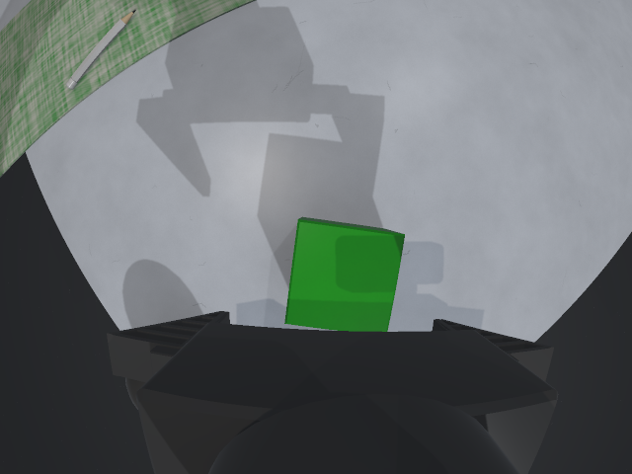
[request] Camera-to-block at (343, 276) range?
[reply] 0.164 metres, roughly.
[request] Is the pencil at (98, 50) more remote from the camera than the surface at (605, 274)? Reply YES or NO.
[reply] NO
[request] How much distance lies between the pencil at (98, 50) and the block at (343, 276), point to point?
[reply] roughly 0.270 metres
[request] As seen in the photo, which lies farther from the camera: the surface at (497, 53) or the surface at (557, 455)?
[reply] The surface at (557, 455), by depth.
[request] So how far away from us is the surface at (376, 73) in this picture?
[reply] Approximately 0.209 metres.
